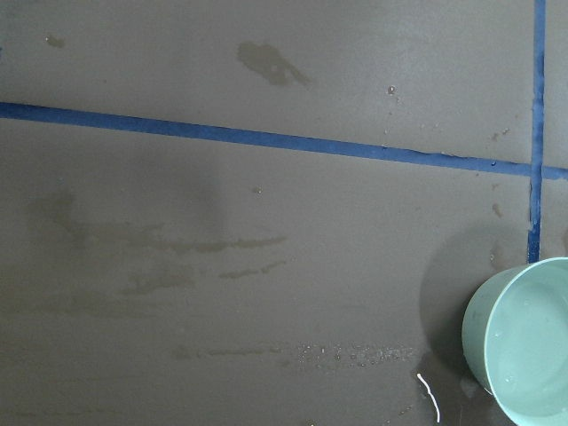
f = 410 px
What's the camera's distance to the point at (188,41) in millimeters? 282
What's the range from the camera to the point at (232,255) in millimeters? 281
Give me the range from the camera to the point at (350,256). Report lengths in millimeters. 295
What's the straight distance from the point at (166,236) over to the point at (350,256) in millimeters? 128
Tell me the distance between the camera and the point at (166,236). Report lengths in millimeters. 274
